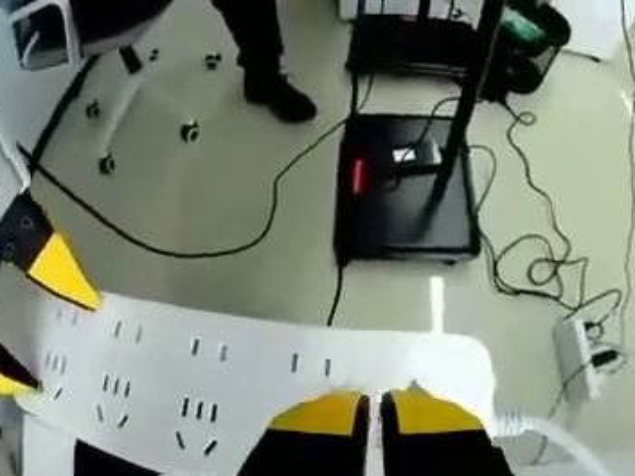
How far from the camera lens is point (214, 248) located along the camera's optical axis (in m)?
1.02

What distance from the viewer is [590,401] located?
2.367 ft

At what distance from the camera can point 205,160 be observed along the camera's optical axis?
1.14 metres

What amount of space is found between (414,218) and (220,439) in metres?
0.86

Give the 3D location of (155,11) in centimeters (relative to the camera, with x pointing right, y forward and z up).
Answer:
(-41.9, 74.7, 53.8)

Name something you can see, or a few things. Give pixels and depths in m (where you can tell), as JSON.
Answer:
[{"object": "white cable", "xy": [574, 440]}, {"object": "power strip", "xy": [213, 369], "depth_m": 0.142}]

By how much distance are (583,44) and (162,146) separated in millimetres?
1700

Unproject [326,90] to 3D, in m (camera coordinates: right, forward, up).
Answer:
(0.021, 1.213, 0.496)

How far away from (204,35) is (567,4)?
58.83 inches

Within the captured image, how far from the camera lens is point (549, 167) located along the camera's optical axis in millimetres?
1006

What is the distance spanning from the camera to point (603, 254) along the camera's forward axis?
2.872ft

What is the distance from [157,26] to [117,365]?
1857 mm

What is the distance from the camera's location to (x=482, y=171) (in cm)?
102.5

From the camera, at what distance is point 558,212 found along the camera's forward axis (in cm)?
94.4

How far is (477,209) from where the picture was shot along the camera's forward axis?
97.8 centimetres

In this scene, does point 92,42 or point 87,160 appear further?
point 87,160

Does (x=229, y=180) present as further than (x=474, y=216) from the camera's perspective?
Yes

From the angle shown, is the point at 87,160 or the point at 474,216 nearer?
the point at 474,216
